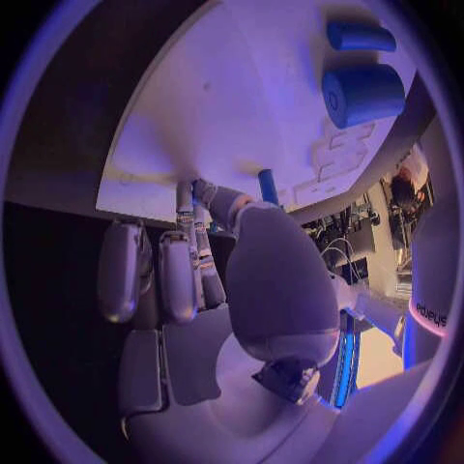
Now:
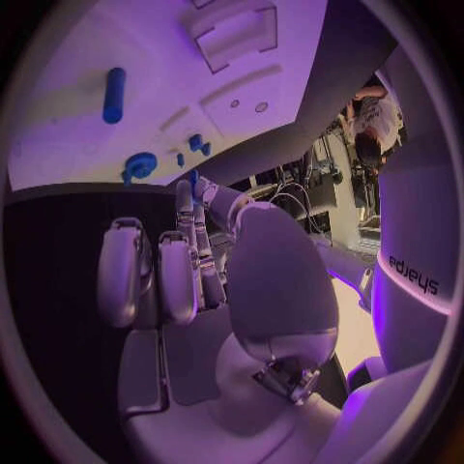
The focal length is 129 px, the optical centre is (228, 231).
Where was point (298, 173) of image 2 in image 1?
[340, 222]
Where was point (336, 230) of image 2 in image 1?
[375, 277]
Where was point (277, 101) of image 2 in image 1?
[341, 182]
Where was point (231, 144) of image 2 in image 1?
[297, 208]
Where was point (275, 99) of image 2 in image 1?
[340, 181]
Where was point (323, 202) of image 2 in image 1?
[362, 248]
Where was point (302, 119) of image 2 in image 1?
[353, 187]
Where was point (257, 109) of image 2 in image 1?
[326, 188]
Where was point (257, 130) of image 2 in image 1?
[320, 199]
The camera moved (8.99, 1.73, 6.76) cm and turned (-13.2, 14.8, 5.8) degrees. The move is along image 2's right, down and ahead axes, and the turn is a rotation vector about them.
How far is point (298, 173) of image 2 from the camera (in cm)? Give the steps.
Match in image 1: (340, 222)
Lens distortion: too large to triangulate
Depth by eye ≈ 70.2 cm
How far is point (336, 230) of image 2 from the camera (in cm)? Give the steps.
Match in image 1: (375, 277)
Lens distortion: too large to triangulate
Depth by eye ≈ 227.1 cm
